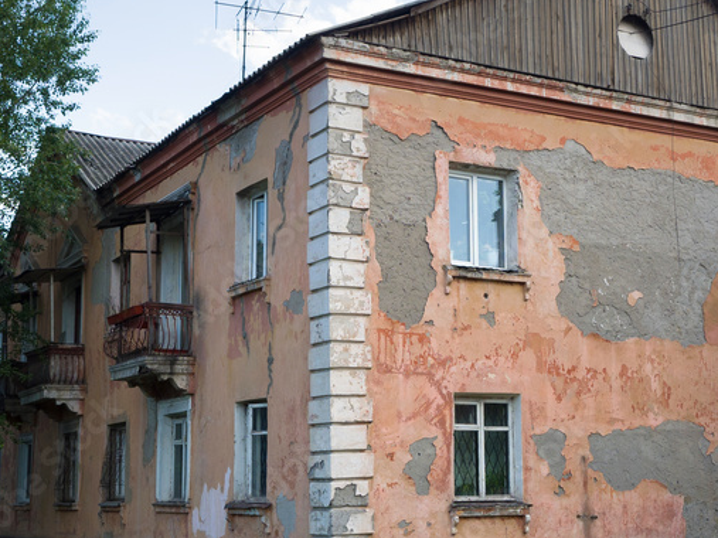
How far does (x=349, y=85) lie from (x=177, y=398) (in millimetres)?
5699

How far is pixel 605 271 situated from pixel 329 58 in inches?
180

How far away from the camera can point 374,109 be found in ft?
43.0

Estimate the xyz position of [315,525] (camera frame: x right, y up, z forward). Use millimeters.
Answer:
(-489, -2875, 12056)

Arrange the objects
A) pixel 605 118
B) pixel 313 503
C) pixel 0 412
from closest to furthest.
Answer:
pixel 313 503
pixel 605 118
pixel 0 412

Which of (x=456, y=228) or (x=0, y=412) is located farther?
(x=0, y=412)

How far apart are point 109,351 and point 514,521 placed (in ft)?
22.7

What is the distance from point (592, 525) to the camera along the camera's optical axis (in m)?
13.3

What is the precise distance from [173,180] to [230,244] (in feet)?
8.67

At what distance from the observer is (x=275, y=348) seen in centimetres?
1346

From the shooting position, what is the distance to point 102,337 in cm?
1916

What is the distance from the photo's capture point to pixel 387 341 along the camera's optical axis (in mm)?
12560

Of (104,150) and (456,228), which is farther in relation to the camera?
(104,150)

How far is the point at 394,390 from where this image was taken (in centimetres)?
1246

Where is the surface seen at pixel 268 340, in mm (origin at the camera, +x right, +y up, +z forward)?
(-1135, -901, 13652)

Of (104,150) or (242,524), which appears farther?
(104,150)

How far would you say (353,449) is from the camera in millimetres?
12063

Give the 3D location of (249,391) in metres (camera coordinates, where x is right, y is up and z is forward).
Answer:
(-1.40, -1.58, 13.99)

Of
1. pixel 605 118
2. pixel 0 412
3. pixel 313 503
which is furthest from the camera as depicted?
pixel 0 412

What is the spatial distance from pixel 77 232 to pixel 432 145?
9652 millimetres

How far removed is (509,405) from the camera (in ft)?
43.8

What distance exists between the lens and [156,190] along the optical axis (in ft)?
58.2

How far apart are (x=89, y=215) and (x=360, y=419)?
978 cm
